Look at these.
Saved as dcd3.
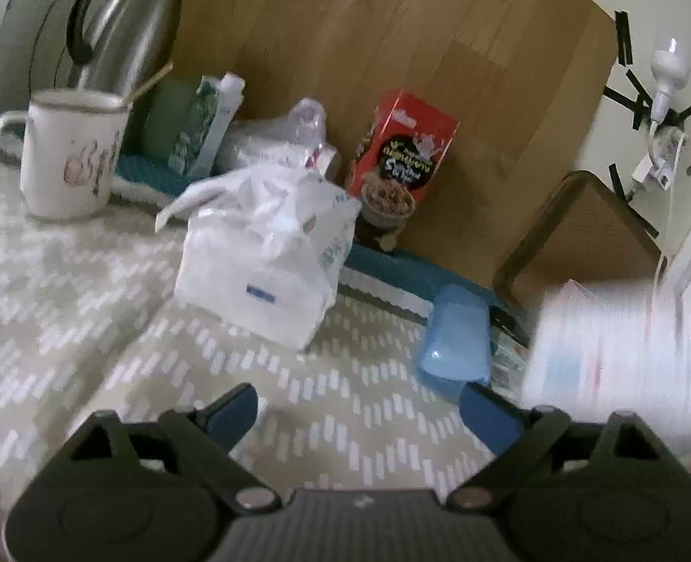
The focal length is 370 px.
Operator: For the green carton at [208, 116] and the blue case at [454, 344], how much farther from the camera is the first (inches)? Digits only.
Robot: 5.5
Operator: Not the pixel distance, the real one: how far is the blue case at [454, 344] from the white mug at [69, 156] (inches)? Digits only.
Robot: 11.0
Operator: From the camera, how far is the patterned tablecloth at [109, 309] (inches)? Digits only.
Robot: 6.2
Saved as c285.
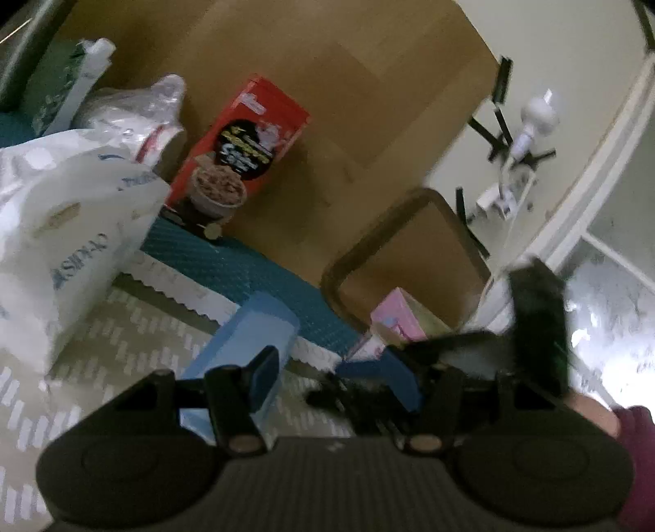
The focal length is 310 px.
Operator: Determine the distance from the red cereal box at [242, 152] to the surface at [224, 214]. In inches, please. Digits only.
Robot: 2.9
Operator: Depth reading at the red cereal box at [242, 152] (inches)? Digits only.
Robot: 11.2
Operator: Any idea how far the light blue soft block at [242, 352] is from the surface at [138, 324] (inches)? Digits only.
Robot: 2.7
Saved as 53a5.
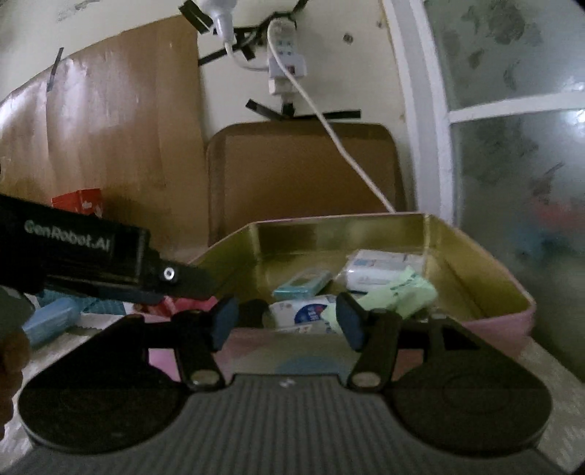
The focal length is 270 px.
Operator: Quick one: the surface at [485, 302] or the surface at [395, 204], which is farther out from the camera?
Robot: surface at [395, 204]
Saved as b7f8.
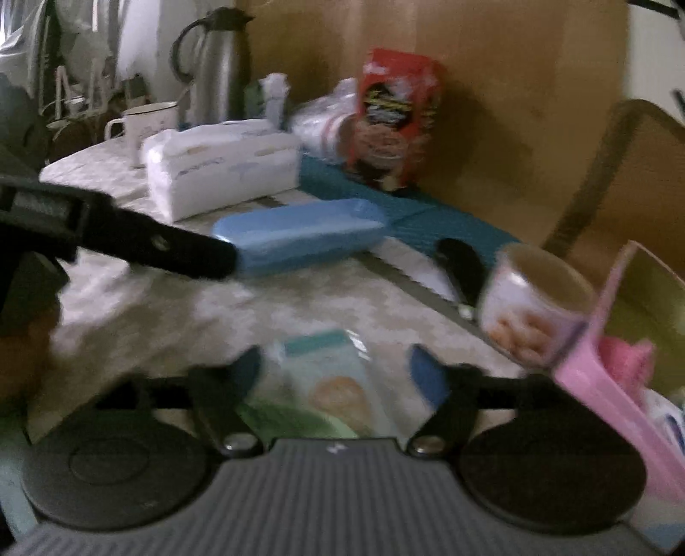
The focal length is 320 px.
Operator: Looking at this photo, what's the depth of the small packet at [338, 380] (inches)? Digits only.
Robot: 5.9
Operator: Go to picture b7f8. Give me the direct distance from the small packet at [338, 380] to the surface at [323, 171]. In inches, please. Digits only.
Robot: 13.0
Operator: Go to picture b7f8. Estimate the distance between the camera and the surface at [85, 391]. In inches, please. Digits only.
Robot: 5.1
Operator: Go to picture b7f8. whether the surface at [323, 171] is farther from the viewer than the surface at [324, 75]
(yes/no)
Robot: No.
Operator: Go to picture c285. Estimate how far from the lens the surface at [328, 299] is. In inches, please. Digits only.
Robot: 18.8
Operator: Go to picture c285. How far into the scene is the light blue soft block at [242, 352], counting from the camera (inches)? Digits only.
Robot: 6.6
